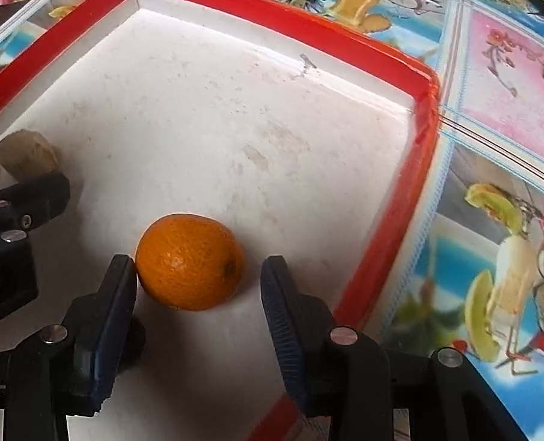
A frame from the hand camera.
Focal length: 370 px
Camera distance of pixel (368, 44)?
6.2 inches
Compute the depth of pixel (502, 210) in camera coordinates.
6.2 inches
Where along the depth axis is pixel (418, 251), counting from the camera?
5.9 inches
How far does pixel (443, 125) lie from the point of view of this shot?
6.9 inches
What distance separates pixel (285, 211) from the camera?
5.9 inches
